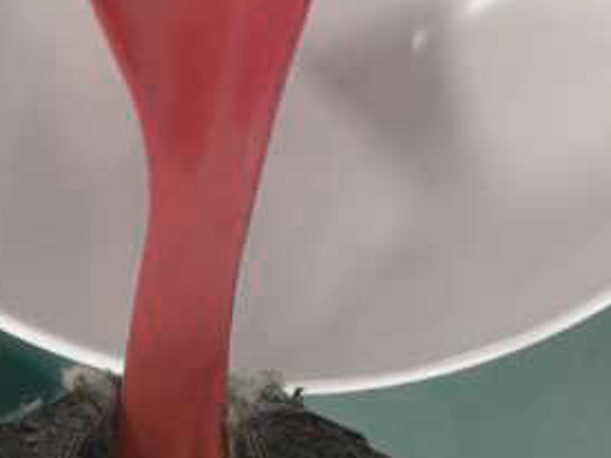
Query: Does the spot at pixel 388,43 or the spot at pixel 226,189 sit farther from the camera?
Result: The spot at pixel 388,43
Query: From the camera's point of view, is the spot at pixel 439,386 or the spot at pixel 457,359 farther away?
Result: The spot at pixel 439,386
Query: In this picture, how far from the camera is the spot at pixel 572,82? (in mm)
Result: 200 mm
